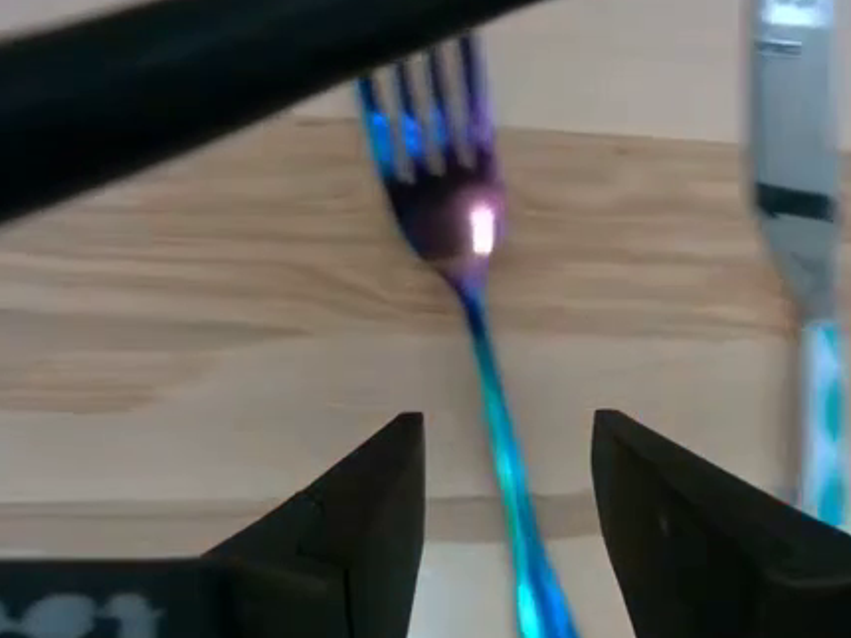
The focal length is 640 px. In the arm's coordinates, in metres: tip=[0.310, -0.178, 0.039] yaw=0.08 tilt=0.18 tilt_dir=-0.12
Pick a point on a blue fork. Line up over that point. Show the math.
Blue fork: at (483, 343)
Going straight down, the gripper lands at: (464, 332)
Offset right in the picture ≈ 0.005 m
Offset up in the picture ≈ -0.003 m
Picture right, in the arm's axes = (cos(yaw), sin(yaw)) = (cos(0.08), sin(0.08)) = (0.997, 0.080)
Picture up, in the arm's axes = (-sin(yaw), cos(yaw)) = (-0.080, 0.997)
Move = offset right × picture right + offset up × picture up = 0.005 × (0.997, 0.080) + (-0.003) × (-0.080, 0.997) = (0.005, -0.003) m
New position = tip + move = (0.310, -0.178) + (0.005, -0.003) = (0.315, -0.181) m
Distance to move = √(0.005² + (-0.003)²) = 0.006 m
Already lined up (within 0.02 m)? 0.006 < 0.02, so yes
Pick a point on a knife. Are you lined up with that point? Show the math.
Knife: at (796, 205)
Going straight down, the gripper lands at: (464, 332)
Offset right in the picture ≈ 0.083 m
Offset up in the picture ≈ 0.027 m
Picture right, in the arm's axes = (cos(yaw), sin(yaw)) = (cos(0.08), sin(0.08)) = (0.997, 0.080)
Picture up, in the arm's axes = (-sin(yaw), cos(yaw)) = (-0.080, 0.997)
Move = offset right × picture right + offset up × picture up = 0.083 × (0.997, 0.080) + 0.027 × (-0.080, 0.997) = (0.081, 0.034) m
New position = tip + move = (0.310, -0.178) + (0.081, 0.034) = (0.391, -0.144) m
Distance to move = √(0.081² + 0.034²) = 0.088 m
Lined up (within 0.02 m)? 0.088 ≥ 0.02, so no
